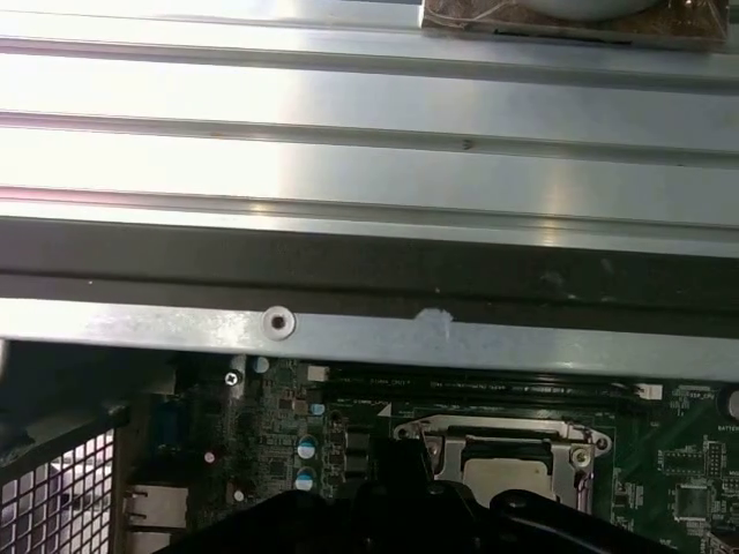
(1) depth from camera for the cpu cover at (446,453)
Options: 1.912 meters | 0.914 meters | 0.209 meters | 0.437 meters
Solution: 0.209 meters
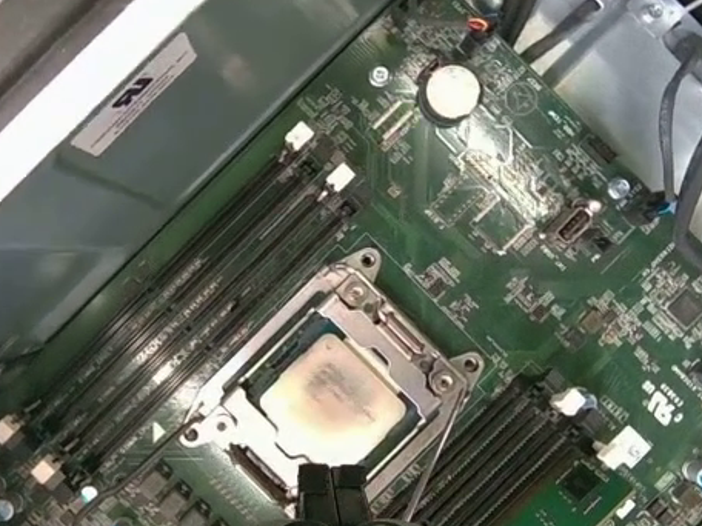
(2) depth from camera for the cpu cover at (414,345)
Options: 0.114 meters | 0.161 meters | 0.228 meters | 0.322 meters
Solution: 0.228 meters
